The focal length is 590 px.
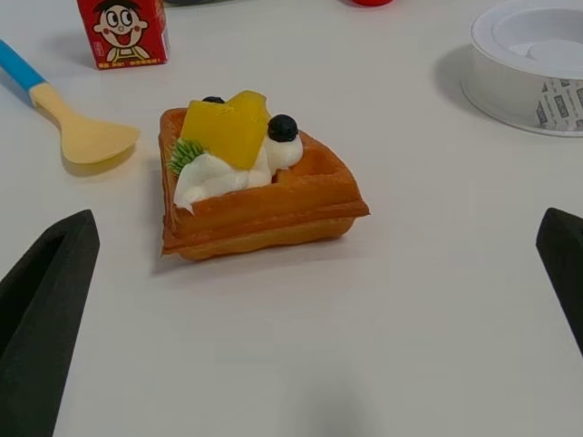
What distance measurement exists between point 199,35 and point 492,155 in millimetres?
241

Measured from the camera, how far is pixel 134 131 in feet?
1.06

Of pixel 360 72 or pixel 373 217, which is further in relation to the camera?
pixel 360 72

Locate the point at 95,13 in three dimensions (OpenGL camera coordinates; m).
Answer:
(-0.125, 0.130, -0.377)

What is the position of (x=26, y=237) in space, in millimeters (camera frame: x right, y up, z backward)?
(-124, -9, -271)

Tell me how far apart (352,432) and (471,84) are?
230 millimetres

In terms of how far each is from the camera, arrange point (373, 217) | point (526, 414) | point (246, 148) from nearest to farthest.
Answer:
point (526, 414), point (246, 148), point (373, 217)

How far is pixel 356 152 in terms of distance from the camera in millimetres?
311

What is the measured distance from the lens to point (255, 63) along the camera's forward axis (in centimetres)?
39.9

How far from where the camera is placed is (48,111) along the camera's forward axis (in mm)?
348

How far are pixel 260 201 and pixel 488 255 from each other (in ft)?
0.32

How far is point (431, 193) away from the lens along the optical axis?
0.28m

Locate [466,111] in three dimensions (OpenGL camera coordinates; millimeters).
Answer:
(99, 60, -337)

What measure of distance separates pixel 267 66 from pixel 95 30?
11.4 cm

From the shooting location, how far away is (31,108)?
1.207ft

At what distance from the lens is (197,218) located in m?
0.23

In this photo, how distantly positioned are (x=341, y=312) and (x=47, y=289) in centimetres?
14.9

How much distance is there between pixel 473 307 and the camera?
0.740 feet

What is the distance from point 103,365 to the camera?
8.39 inches

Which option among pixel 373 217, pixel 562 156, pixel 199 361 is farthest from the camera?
pixel 562 156

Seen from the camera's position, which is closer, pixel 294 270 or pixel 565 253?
pixel 565 253

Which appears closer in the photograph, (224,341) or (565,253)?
(565,253)

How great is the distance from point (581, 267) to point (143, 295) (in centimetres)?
17.7
